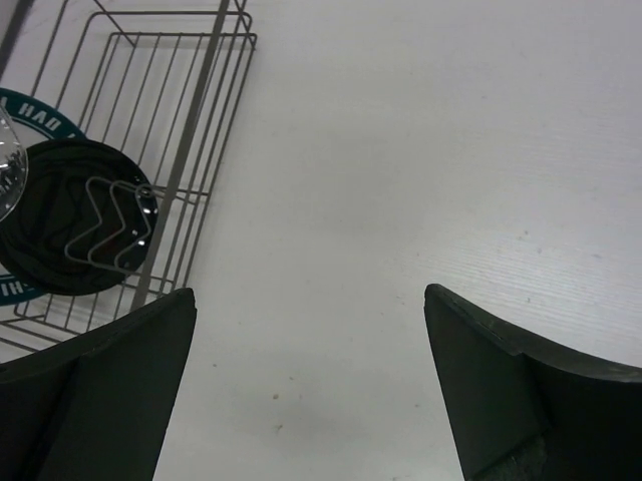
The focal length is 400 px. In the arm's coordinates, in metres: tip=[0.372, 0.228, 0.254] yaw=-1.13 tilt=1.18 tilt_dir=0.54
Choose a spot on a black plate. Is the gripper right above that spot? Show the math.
Black plate: at (54, 212)
Where the gripper would land: (381, 333)
Gap right in the picture ≈ -0.278 m
Gap up in the picture ≈ 0.108 m
Picture right, in the arm's axes = (cos(yaw), sin(yaw)) = (cos(-1.13), sin(-1.13)) = (0.427, -0.904)
Picture up, in the arm's axes = (-sin(yaw), cos(yaw)) = (0.904, 0.427)
Move = gap right * picture right + gap up * picture up = -0.278 * (0.427, -0.904) + 0.108 * (0.904, 0.427) = (-0.021, 0.297) m
Goal = tip + move = (0.372, 0.228) + (-0.021, 0.297) = (0.351, 0.525) m
Length of the move = sqrt((-0.021)^2 + 0.297^2) = 0.298 m
Lined up (within 0.02 m)? 0.298 >= 0.02, so no
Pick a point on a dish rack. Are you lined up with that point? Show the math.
Dish rack: at (152, 89)
Where the gripper would land: (381, 333)
Gap right in the picture ≈ -0.260 m
Gap up in the picture ≈ 0.298 m
Picture right, in the arm's axes = (cos(yaw), sin(yaw)) = (cos(-1.13), sin(-1.13)) = (0.427, -0.904)
Picture up, in the arm's axes = (-sin(yaw), cos(yaw)) = (0.904, 0.427)
Move = gap right * picture right + gap up * picture up = -0.260 * (0.427, -0.904) + 0.298 * (0.904, 0.427) = (0.158, 0.362) m
Goal = tip + move = (0.372, 0.228) + (0.158, 0.362) = (0.530, 0.590) m
Length of the move = sqrt(0.158^2 + 0.362^2) = 0.395 m
Lined up (within 0.02 m)? 0.395 >= 0.02, so no
